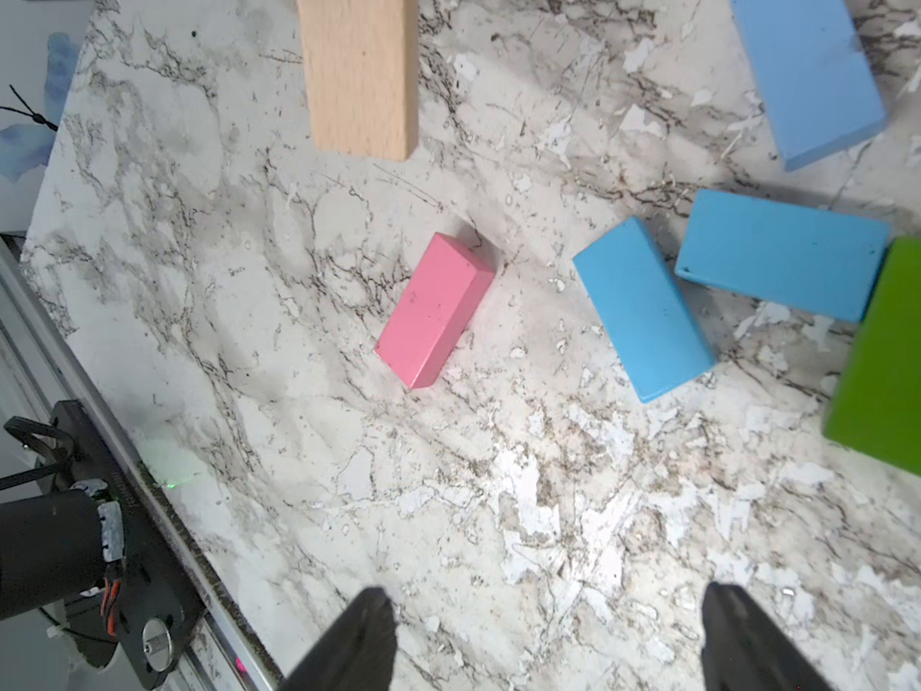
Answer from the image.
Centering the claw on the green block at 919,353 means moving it 11 centimeters right and 2 centimeters up.
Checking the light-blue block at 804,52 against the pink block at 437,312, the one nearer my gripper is the pink block.
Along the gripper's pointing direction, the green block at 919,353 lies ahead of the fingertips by 7 centimeters.
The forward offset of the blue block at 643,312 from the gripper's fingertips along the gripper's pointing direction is 10 centimeters.
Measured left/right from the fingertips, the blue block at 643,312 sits 4 centimeters right.
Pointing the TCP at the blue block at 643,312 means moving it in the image up.
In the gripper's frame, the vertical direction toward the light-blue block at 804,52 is up.
